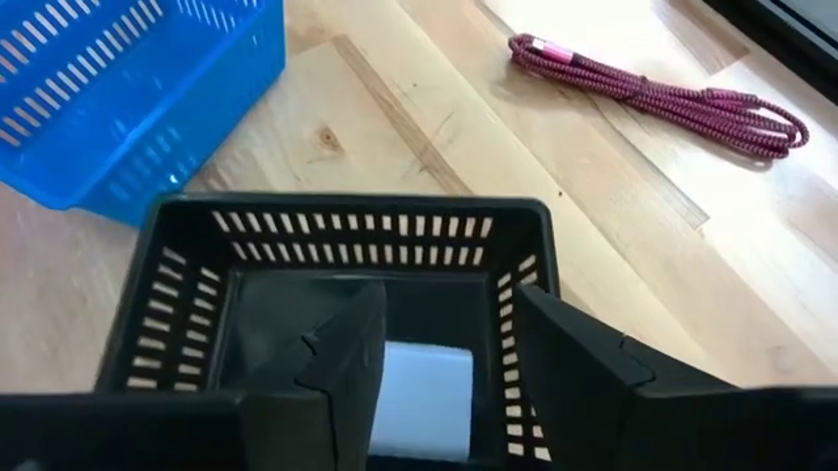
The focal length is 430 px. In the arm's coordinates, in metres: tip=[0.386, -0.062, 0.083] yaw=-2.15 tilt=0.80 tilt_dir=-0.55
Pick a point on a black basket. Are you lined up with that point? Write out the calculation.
Black basket: pixel (449, 249)
Spot straight below the gripper: (449, 350)
Offset right in the picture ≈ 0.002 m
Offset up in the picture ≈ 0.045 m
Picture right, in the arm's axes = (cos(yaw), sin(yaw)) = (cos(-2.15), sin(-2.15)) = (-0.547, -0.837)
Picture up, in the arm's axes = (-sin(yaw), cos(yaw)) = (0.837, -0.547)
Move = offset right × picture right + offset up × picture up = 0.002 × (-0.547, -0.837) + 0.045 × (0.837, -0.547) = (0.037, -0.026) m
Goal = tip + move = (0.386, -0.062) + (0.037, -0.026) = (0.423, -0.088) m
Distance to move = √(0.037² + (-0.026)²) = 0.045 m
Lined up (within 0.02 m)? 0.045 ≥ 0.02, so no
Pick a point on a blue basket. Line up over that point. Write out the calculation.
Blue basket: pixel (135, 76)
Spot straight below the gripper: (449, 350)
Offset right in the picture ≈ -0.183 m
Offset up in the picture ≈ 0.162 m
Picture right, in the arm's axes = (cos(yaw), sin(yaw)) = (cos(-2.15), sin(-2.15)) = (-0.547, -0.837)
Picture up, in the arm's axes = (-sin(yaw), cos(yaw)) = (0.837, -0.547)
Move = offset right × picture right + offset up × picture up = -0.183 × (-0.547, -0.837) + 0.162 × (0.837, -0.547) = (0.236, 0.065) m
Goal = tip + move = (0.386, -0.062) + (0.236, 0.065) = (0.622, 0.003) m
Distance to move = √(0.236² + 0.065²) = 0.245 m
Lined up before moving (within 0.02 m)? 0.245 ≥ 0.02, so no
